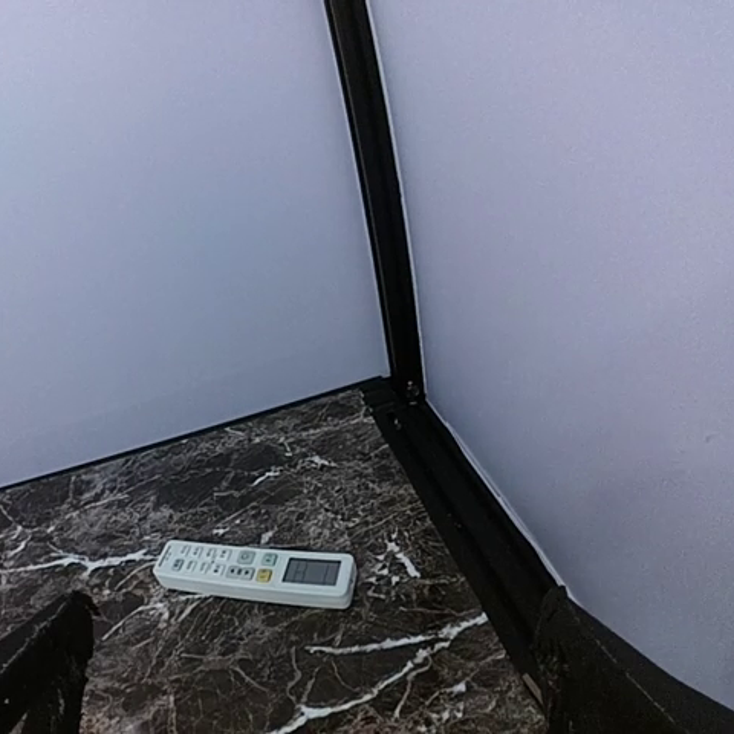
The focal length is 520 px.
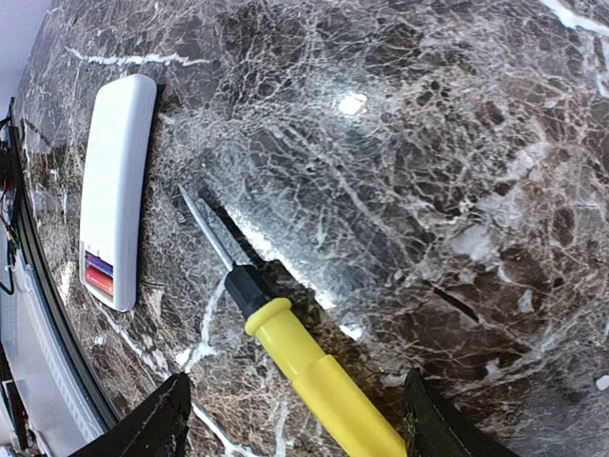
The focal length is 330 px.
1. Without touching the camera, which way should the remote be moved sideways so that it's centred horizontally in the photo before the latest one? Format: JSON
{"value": "right"}
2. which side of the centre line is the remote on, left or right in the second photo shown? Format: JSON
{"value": "left"}
